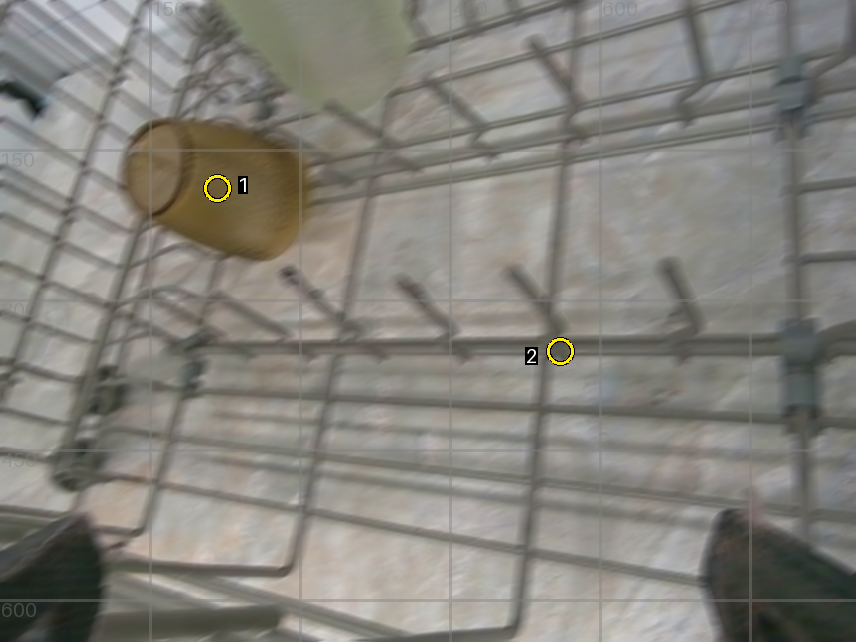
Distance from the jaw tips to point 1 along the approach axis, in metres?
Point 1: 0.229m.
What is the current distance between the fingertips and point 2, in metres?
About 0.168m from point 2.
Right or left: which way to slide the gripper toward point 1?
Point 1? left.
